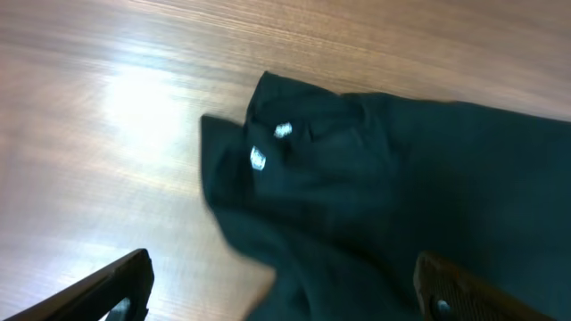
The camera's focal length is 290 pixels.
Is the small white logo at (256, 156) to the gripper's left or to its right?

Left.

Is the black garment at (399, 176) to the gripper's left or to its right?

Right.

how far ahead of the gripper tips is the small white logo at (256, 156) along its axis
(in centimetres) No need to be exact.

Around 20 centimetres.

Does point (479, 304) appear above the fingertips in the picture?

No.

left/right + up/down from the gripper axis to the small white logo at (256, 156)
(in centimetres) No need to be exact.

Left 3 centimetres; down 5 centimetres.

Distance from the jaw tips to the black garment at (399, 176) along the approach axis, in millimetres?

Around 216 millimetres.

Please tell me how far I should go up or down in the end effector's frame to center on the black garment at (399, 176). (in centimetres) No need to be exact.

Down 9 centimetres.

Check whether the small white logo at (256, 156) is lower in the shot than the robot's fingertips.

No.

